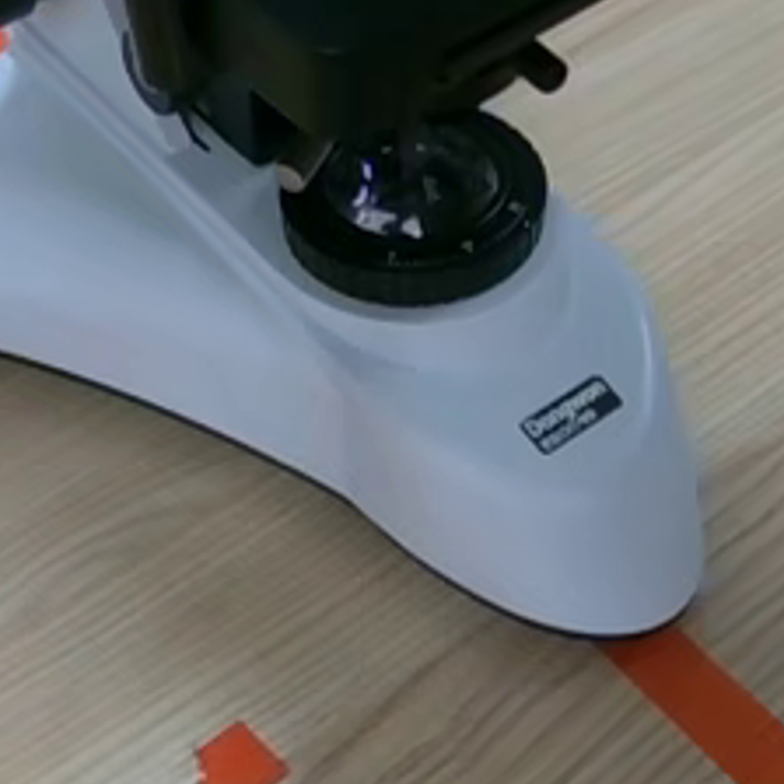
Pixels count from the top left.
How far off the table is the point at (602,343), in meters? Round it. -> About 0.06 metres.
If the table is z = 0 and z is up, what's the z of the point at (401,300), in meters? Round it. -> About 0.08 metres.
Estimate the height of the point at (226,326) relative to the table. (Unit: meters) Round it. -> About 0.06 metres.
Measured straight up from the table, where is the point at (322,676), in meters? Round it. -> About 0.00 metres.
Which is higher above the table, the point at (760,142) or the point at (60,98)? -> The point at (60,98).
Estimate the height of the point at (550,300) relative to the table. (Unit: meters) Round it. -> About 0.07 metres.
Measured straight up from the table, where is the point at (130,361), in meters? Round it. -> About 0.03 metres.
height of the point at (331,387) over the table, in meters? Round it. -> About 0.06 metres.
